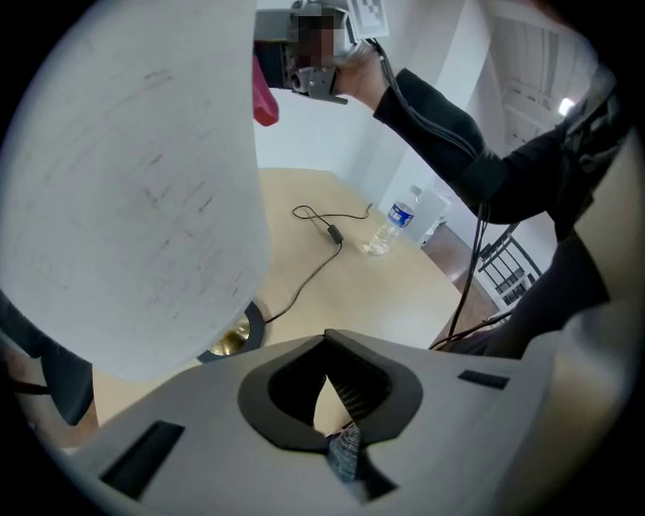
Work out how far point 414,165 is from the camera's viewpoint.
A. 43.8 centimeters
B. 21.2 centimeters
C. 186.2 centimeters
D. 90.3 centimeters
D.
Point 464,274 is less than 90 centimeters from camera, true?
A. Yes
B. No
B.
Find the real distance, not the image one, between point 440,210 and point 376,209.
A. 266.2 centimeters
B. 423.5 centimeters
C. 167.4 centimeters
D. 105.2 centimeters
D.
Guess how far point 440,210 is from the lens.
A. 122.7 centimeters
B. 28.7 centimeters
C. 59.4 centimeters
A.
